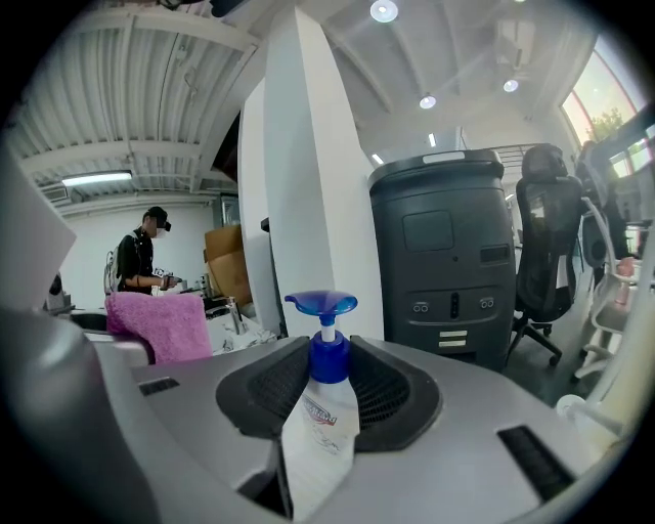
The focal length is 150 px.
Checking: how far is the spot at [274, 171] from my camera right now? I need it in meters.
about 0.37 meters
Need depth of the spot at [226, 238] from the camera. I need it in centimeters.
about 110 centimeters
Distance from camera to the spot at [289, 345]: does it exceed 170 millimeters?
no
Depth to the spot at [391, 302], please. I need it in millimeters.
about 523 millimeters
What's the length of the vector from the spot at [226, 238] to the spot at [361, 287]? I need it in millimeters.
about 1163 millimeters
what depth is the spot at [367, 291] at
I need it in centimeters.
about 41 centimeters
